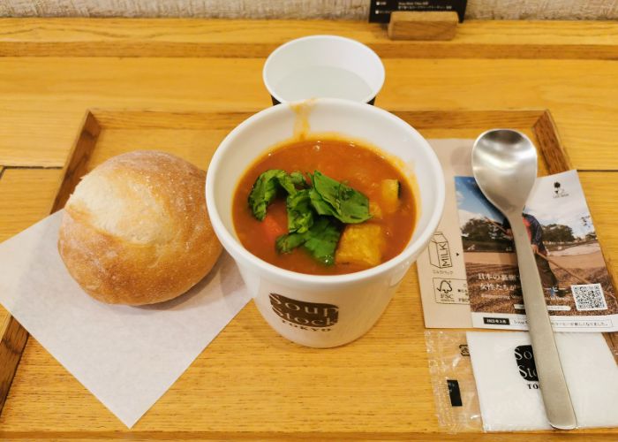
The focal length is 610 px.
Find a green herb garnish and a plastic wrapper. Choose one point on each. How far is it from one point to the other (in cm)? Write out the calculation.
Green herb garnish: pixel (310, 210), depth ≈ 27.1 cm
Plastic wrapper: pixel (453, 381), depth ≈ 29.3 cm
Gap across the image ≈ 10.6 cm
Depth gap = 29.3 - 27.1 = 2.2 cm
Total distance = √(gap across the image² + depth gap²) = √(10.6² + 2.2²) = 10.8 cm
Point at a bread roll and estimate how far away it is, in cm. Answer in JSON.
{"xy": [138, 230], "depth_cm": 29.9}
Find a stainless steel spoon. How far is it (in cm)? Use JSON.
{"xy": [509, 195], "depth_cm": 34.8}
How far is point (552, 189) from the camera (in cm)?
35.5
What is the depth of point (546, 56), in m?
0.445
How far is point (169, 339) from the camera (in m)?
0.307
